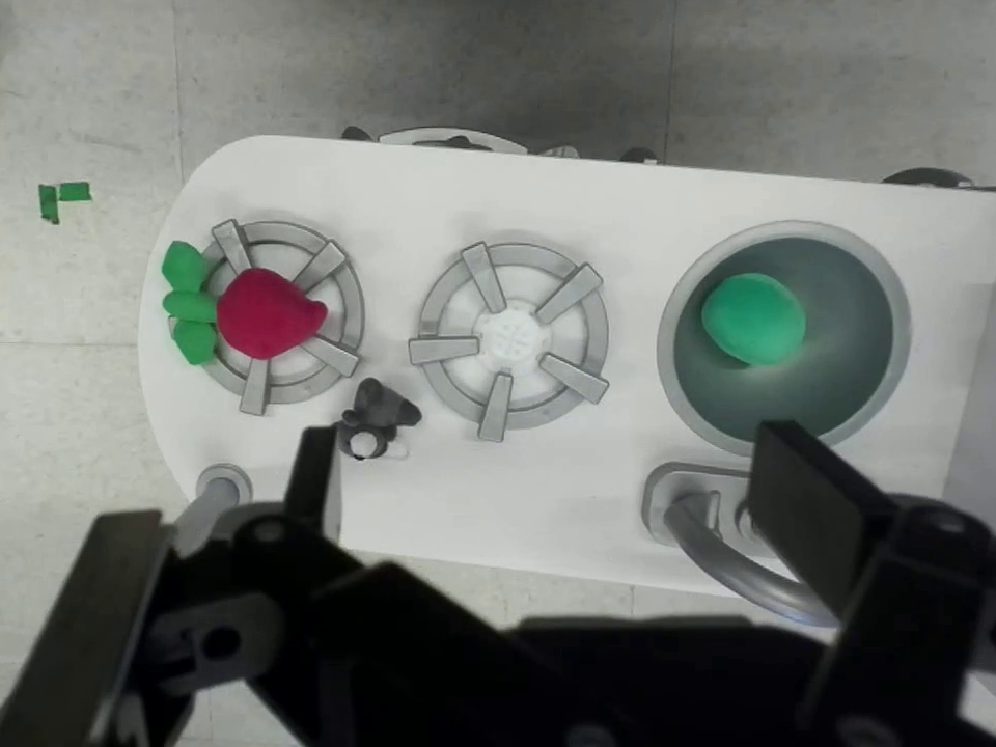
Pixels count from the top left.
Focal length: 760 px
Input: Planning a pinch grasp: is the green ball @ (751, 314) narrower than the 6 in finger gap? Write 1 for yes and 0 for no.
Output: 1
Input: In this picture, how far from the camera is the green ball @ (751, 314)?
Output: ~0.540 m
